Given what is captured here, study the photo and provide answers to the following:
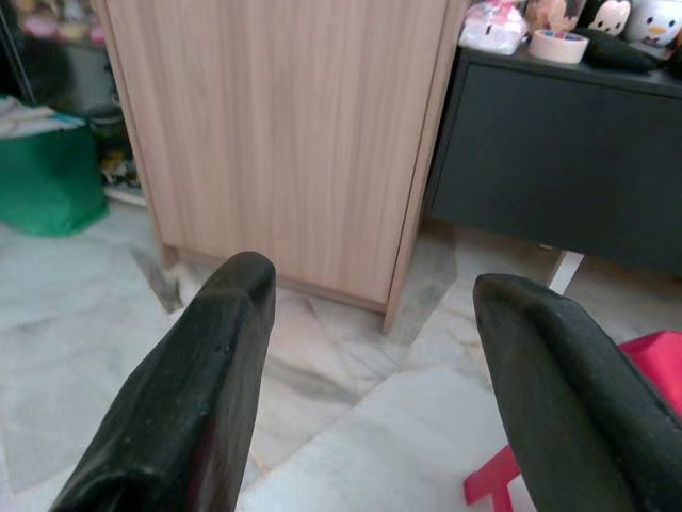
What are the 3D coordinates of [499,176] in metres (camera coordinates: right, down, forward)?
(0.304, -0.156, 0.851)

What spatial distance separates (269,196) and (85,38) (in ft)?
2.24

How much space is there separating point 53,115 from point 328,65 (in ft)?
2.87

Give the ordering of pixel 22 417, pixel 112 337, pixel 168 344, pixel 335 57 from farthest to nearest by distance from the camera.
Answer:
pixel 112 337, pixel 22 417, pixel 335 57, pixel 168 344

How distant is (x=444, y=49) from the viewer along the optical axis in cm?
60.1

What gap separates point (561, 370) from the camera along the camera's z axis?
6.4 centimetres

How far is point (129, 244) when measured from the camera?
3.705ft

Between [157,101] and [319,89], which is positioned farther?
[157,101]

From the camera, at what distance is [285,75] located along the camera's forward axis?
0.68 meters

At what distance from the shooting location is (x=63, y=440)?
2.387 ft

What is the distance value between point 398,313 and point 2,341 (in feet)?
2.72

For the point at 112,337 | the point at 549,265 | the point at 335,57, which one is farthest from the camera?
the point at 549,265

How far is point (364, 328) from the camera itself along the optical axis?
979 mm

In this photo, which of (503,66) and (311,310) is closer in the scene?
(503,66)

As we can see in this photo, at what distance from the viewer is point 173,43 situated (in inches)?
27.78

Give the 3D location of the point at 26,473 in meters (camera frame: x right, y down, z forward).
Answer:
(-0.503, 0.342, 0.684)

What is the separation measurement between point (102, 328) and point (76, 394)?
0.16 m

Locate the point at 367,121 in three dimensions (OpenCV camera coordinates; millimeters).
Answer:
(36, -215, 690)

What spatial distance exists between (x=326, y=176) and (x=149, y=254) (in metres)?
0.59

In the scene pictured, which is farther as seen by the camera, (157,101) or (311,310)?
(311,310)

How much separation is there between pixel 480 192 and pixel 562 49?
0.932ft

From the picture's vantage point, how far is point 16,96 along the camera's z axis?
3.833 ft

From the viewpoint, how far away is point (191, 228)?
3.119ft
